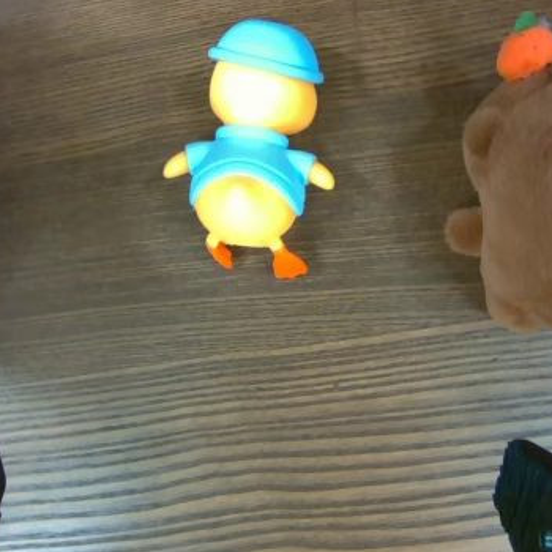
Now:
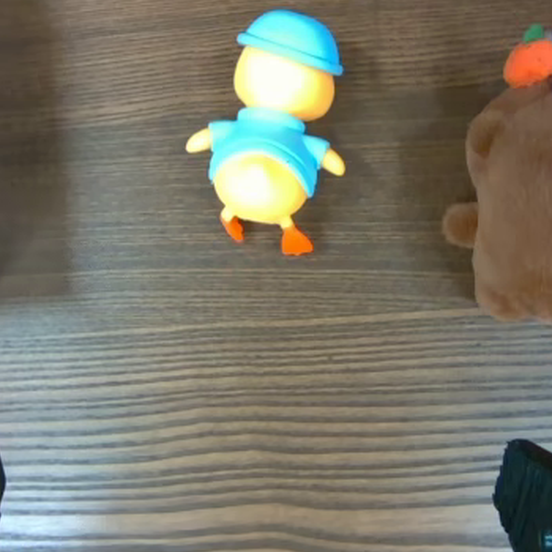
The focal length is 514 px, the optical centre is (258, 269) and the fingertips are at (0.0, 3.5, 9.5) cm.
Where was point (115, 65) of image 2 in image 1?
[86, 92]
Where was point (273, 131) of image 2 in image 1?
[253, 149]
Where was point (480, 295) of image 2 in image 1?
[492, 307]
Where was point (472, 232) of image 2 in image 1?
[478, 239]
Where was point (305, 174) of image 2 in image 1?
[291, 191]
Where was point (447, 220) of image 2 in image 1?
[449, 227]
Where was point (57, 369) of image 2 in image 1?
[48, 417]
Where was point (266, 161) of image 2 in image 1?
[248, 182]
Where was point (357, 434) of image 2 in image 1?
[371, 465]
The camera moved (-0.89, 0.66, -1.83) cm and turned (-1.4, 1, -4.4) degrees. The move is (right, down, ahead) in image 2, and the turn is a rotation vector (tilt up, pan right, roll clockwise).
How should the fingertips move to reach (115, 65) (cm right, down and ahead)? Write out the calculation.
Match in image 1: (86, 92)
Lens distortion: small
Corrected for the turn = (86, 92) rotated by (1.4, -1, 4.4) degrees = (89, 63)
Disparity in x = 89 - 115 = -26 px
Pixels from centre = 89 - 258 = -169 px
Depth = (focal length × move right - pixels from centre × move ahead) / disparity = (514 × (-0.89) - (-169) × (-1.83)) / (-26) = (-457.46 - 309.27) / (-26) = -766.73 / (-26) = 29.5 cm
Right of the camera = (x - centre x) × depth / focal length = (115 - 258) × 29.5 / 514 = -8.2 cm
Down from the camera = (y - centre y) × depth / focal length = (65 - 269) × 29.5 / 514 = -11.7 cm
From the fingertips = (right, down, depth) - fingertips = (-8.2, -11.7, 29.5) - (0.0, 3.5, 9.5) = (-8.2, -15.2, 20.0) cm
If I closed now, would that point be between the fingertips? no
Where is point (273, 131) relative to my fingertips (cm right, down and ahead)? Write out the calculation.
Match in image 1: (253, 149)
Lens distortion: small
Corrected for the turn = (253, 149) rotated by (1.4, -1, 4.4) degrees = (254, 135)
Disparity in x = 254 - 273 = -19 px
Pixels from centre = 254 - 258 = -4 px
Depth = (focal length × move right - pixels from centre × move ahead) / disparity = (514 × (-0.89) - (-4) × (-1.83)) / (-19) = (-457.46 - 7.32) / (-19) = -464.78 / (-19) = 24.5 cm
Right of the camera = (x - centre x) × depth / focal length = (273 - 258) × 24.5 / 514 = 0.7 cm
Down from the camera = (y - centre y) × depth / focal length = (131 - 269) × 24.5 / 514 = -6.6 cm
From the fingertips = (right, down, depth) - fingertips = (0.7, -6.6, 24.5) - (0.0, 3.5, 9.5) = (0.7, -10.1, 15.0) cm
If I closed now, would that point be between the fingertips? no
